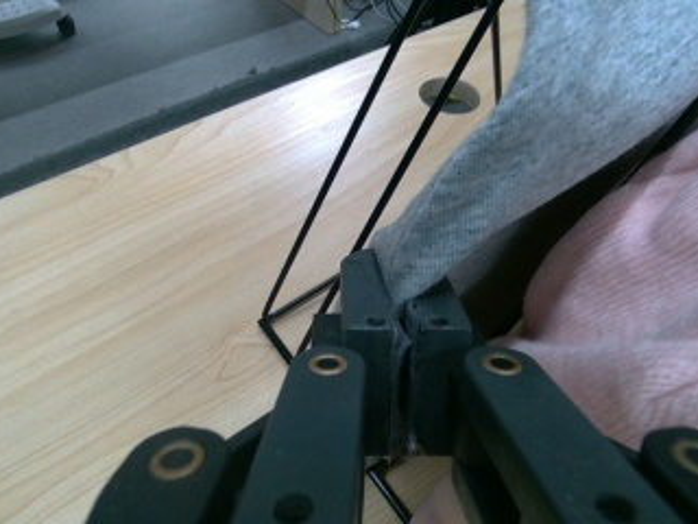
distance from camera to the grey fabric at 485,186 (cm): 8.8
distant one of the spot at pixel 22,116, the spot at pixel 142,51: spot at pixel 142,51
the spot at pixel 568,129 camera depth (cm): 8.2
